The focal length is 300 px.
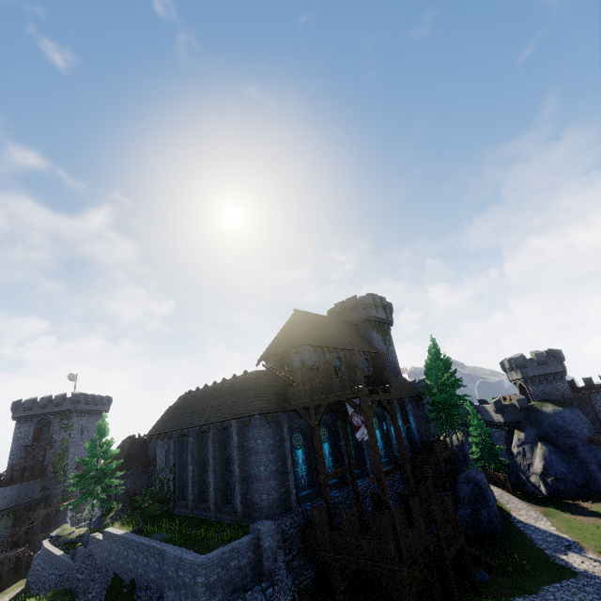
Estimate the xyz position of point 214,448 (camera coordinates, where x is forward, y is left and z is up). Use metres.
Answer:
(21.59, 6.17, -10.63)

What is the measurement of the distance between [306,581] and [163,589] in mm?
7408

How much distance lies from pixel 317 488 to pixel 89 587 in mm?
17368

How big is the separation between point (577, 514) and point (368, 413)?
33605 millimetres

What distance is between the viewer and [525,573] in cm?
2230

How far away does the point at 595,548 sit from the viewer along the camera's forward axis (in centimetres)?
2464

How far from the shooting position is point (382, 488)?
15125 millimetres

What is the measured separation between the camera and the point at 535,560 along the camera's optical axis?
2438 centimetres

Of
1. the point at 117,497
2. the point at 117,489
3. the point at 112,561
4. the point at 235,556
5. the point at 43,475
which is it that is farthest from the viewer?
the point at 43,475

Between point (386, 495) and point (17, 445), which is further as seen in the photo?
point (17, 445)

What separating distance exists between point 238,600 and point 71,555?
22.2 meters

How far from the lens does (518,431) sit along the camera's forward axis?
43.6m

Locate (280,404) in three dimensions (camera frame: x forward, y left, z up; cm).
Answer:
(2091, 140, -722)

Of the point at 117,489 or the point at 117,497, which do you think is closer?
the point at 117,489

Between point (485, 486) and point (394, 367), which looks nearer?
point (485, 486)

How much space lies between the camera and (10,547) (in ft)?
134

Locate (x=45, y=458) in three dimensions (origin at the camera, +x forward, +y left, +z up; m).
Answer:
(51.00, 43.27, -26.85)

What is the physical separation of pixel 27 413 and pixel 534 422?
8204cm

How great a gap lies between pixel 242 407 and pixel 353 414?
745 centimetres

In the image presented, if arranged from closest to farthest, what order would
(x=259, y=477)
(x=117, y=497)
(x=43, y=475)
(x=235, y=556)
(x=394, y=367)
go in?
(x=235, y=556), (x=259, y=477), (x=117, y=497), (x=394, y=367), (x=43, y=475)

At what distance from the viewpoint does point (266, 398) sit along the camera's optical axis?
20.6 metres

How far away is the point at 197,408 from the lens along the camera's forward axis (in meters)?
25.1

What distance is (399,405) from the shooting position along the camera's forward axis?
33.7 metres
